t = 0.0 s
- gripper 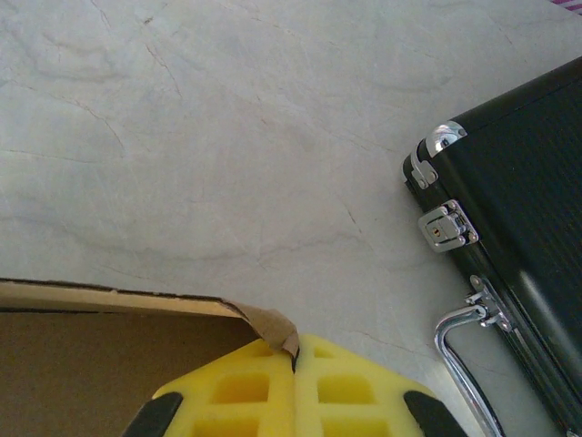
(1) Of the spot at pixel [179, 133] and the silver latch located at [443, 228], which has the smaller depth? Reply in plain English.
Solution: It's the silver latch located at [443, 228].
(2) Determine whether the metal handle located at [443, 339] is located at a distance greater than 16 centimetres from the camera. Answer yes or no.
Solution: Yes
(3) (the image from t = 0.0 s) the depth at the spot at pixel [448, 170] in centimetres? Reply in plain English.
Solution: Somewhere near 19 centimetres.
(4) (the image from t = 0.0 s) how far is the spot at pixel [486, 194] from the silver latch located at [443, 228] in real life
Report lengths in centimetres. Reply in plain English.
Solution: Approximately 3 centimetres.
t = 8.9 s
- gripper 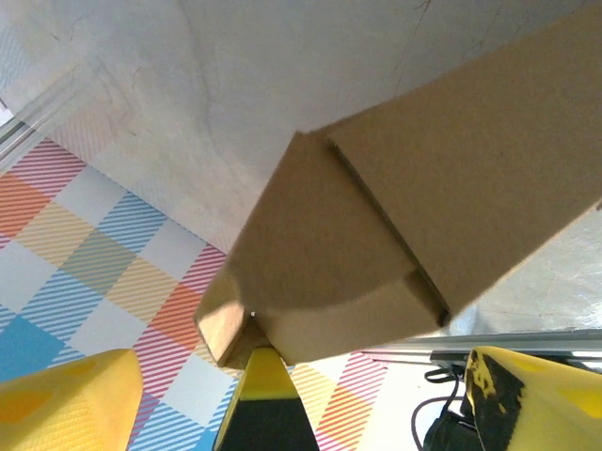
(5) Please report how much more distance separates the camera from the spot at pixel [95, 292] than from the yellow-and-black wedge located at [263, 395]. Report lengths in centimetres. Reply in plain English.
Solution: Roughly 41 centimetres farther from the camera.
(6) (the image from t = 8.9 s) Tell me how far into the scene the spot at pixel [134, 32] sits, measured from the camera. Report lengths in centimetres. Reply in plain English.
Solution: About 27 centimetres.
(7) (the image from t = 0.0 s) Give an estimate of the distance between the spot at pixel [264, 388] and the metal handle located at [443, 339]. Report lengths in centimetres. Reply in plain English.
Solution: roughly 18 centimetres
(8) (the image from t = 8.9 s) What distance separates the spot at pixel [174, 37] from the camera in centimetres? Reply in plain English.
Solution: It's roughly 26 centimetres from the lens.
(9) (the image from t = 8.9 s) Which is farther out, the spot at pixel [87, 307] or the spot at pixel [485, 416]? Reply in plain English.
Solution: The spot at pixel [87, 307] is further.
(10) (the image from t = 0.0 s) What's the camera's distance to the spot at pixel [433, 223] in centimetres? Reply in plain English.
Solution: I'd say 21 centimetres.
